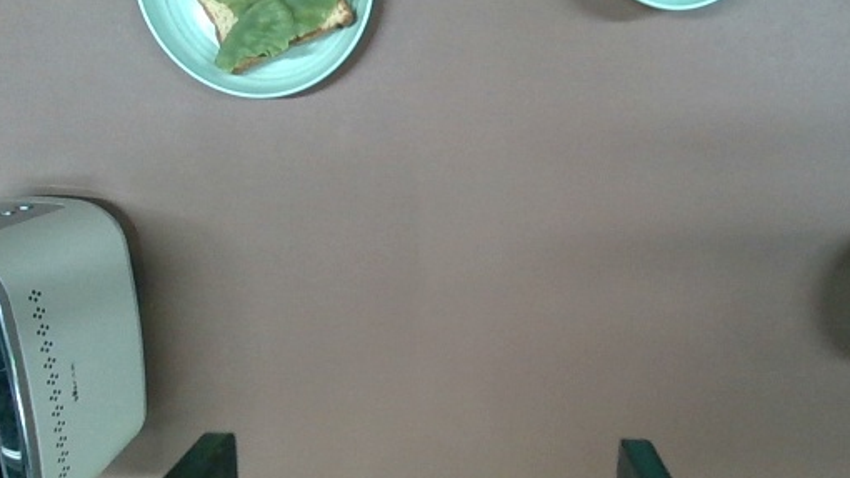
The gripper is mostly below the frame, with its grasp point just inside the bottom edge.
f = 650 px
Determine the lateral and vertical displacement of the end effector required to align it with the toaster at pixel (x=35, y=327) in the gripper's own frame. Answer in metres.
It's 0.304 m left and 0.034 m down in the gripper's frame.
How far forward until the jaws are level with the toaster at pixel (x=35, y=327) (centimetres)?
About 29.7 cm.
